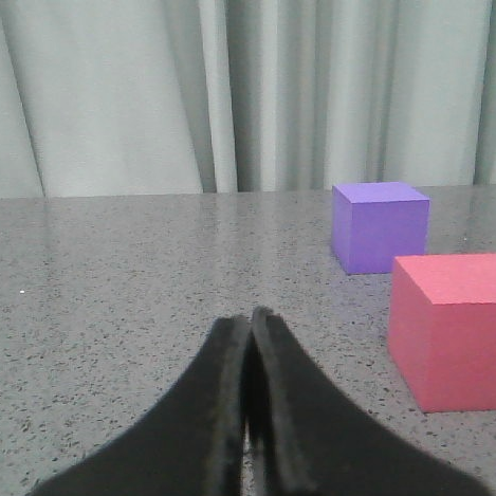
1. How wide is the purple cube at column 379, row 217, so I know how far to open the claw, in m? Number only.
0.078
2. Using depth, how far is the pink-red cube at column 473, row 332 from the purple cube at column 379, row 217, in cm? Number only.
16.6
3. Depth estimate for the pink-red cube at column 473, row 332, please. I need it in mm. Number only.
240
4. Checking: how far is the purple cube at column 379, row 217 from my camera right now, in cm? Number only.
39.6
